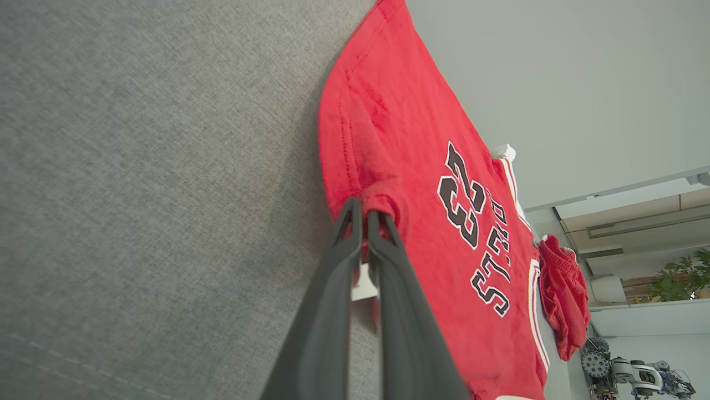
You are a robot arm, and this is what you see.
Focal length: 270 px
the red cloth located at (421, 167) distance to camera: 9.2 in.
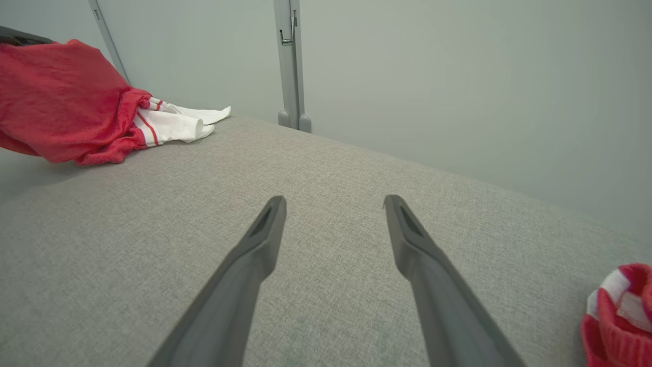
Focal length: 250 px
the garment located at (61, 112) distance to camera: 9.8 in.
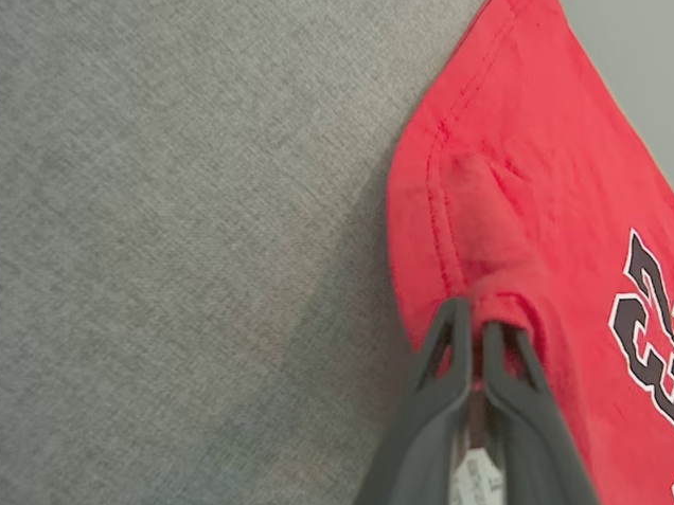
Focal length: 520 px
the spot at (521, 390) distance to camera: 3.0 in.
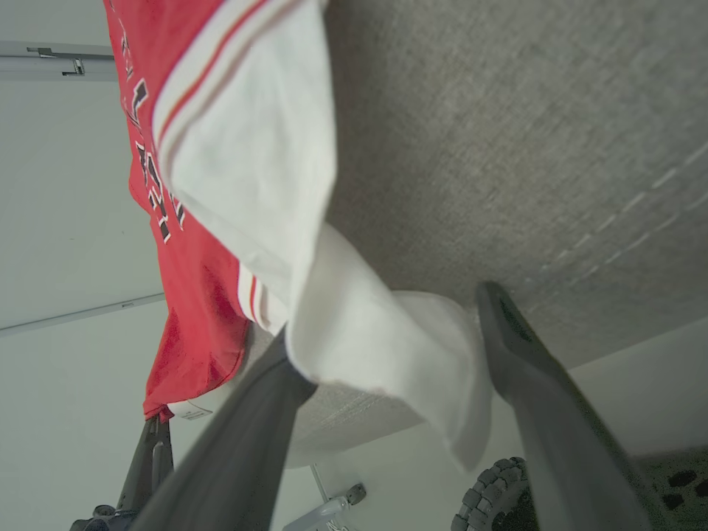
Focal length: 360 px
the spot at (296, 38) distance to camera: 2.9 in.
